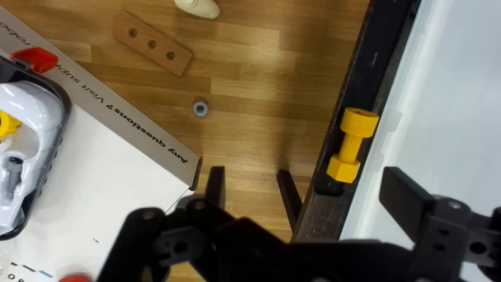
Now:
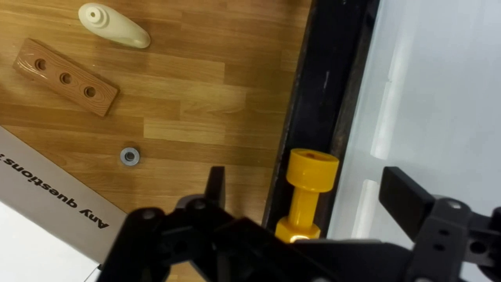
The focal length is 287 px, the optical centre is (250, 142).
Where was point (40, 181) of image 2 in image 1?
[138, 126]
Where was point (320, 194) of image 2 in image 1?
[363, 138]
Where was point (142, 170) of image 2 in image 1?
[209, 120]
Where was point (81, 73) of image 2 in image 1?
[164, 40]
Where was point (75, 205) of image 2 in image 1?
[164, 145]
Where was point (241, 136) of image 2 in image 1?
[289, 94]
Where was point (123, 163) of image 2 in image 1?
[195, 114]
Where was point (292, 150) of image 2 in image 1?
[345, 108]
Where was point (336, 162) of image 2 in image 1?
[376, 117]
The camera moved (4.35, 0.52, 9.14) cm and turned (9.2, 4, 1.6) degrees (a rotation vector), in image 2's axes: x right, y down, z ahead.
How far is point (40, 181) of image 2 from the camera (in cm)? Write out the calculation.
In image 1: (138, 126)
Lens distortion: small
With the camera's turn undone = (138, 126) rotated by (-9.2, -4, -1.6) degrees = (114, 176)
Shift in x = 114 - 40 = 74 px
Pixels from centre = 114 - 250 = -136 px
Depth = (focal length · move right - pixels from centre · move ahead) / shift = (287 · 4.35 - (-136) · 9.14) / 74 = (1248.45 - (-1243.04)) / 74 = 2491.49 / 74 = 33.7 cm
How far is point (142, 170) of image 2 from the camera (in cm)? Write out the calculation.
In image 1: (209, 120)
Lens distortion: small
With the camera's turn undone = (209, 120) rotated by (-9.2, -4, -1.6) degrees = (188, 168)
Shift in x = 188 - 142 = 46 px
Pixels from centre = 188 - 250 = -62 px
Depth = (focal length · move right - pixels from centre · move ahead) / shift = (287 · 4.35 - (-62) · 9.14) / 46 = (1248.45 - (-566.68)) / 46 = 1815.13 / 46 = 39.5 cm
